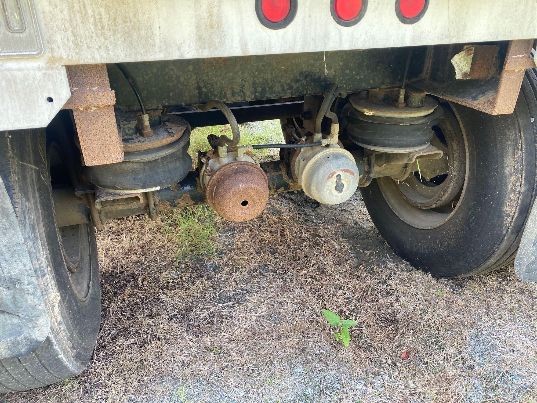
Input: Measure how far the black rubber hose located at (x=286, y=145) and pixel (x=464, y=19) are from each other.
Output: 67 centimetres
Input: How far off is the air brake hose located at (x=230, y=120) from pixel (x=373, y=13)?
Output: 57 centimetres
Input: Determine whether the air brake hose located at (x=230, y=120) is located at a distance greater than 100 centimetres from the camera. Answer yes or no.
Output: yes
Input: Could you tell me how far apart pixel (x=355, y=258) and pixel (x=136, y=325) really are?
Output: 90 centimetres
